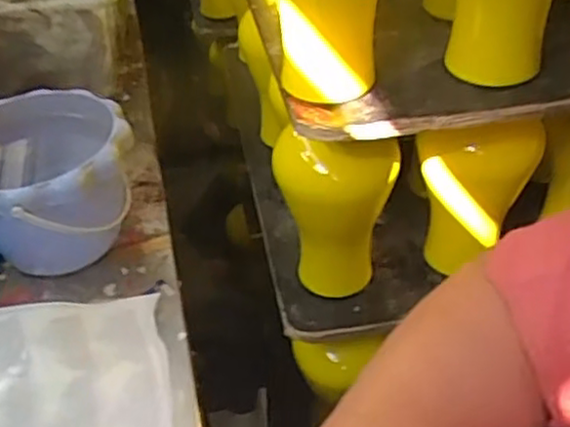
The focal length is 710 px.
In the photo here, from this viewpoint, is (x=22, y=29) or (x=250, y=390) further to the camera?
(x=250, y=390)

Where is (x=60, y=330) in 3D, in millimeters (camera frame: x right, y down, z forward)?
(-178, 93, 555)

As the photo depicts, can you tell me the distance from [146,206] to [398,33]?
0.287 metres

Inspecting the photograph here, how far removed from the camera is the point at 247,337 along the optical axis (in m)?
1.138

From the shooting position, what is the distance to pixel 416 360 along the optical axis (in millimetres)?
338

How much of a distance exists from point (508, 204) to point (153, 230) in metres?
0.323

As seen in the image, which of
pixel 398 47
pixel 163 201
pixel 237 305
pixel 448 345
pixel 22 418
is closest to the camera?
pixel 448 345

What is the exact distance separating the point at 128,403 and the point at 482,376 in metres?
0.278

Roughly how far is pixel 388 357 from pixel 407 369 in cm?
1.4

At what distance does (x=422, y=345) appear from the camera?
0.346m

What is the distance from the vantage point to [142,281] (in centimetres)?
61.2

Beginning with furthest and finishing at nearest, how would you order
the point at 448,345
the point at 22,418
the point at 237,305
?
the point at 237,305
the point at 22,418
the point at 448,345

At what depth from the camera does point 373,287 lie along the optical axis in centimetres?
69.0

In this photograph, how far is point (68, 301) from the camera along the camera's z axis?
0.588 m

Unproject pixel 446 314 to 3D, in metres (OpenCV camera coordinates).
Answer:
(0.082, 0.051, 0.363)

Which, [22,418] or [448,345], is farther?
[22,418]

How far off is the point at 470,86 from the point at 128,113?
446 mm

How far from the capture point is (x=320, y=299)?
0.679 metres

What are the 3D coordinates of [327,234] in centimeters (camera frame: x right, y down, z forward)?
(3.7, 1.8, 62.0)

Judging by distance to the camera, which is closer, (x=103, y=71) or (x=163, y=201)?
(x=163, y=201)

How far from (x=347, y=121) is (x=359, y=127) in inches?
0.47

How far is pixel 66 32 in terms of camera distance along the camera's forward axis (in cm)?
76.1

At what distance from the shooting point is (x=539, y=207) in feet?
2.417
